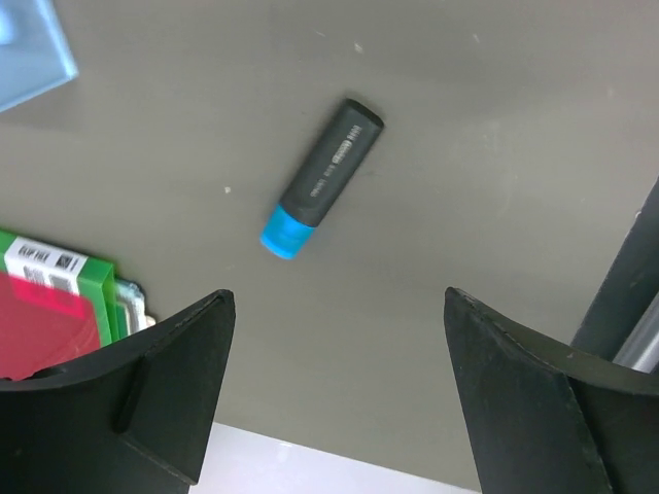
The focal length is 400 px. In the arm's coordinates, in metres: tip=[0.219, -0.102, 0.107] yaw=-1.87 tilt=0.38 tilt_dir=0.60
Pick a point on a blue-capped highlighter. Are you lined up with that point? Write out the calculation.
Blue-capped highlighter: at (348, 138)
Going straight down, the gripper lands at: (390, 184)
Offset right in the image ≈ -0.020 m
Offset up in the image ≈ 0.030 m
Image right, in the arm's axes = (cos(yaw), sin(yaw)) = (cos(-1.87), sin(-1.87)) = (-0.295, -0.956)
Image up, in the arm's axes = (-sin(yaw), cos(yaw)) = (0.956, -0.295)
Move = offset right * image right + offset up * image up = -0.020 * (-0.295, -0.956) + 0.030 * (0.956, -0.295) = (0.035, 0.010) m
Target = tip + move = (0.219, -0.102) + (0.035, 0.010) = (0.254, -0.092) m
Distance to move = sqrt(0.035^2 + 0.010^2) = 0.036 m
Lined up (within 0.02 m)? 0.036 >= 0.02, so no
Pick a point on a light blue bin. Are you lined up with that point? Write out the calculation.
Light blue bin: at (37, 62)
Going straight down, the gripper lands at: (390, 184)
Offset right in the image ≈ -0.185 m
Offset up in the image ≈ 0.061 m
Image right, in the arm's axes = (cos(yaw), sin(yaw)) = (cos(-1.87), sin(-1.87)) = (-0.295, -0.956)
Image up, in the arm's axes = (-sin(yaw), cos(yaw)) = (0.956, -0.295)
Move = offset right * image right + offset up * image up = -0.185 * (-0.295, -0.956) + 0.061 * (0.956, -0.295) = (0.113, 0.159) m
Target = tip + move = (0.219, -0.102) + (0.113, 0.159) = (0.332, 0.057) m
Distance to move = sqrt(0.113^2 + 0.159^2) = 0.195 m
Lined up (within 0.02 m)? 0.195 >= 0.02, so no
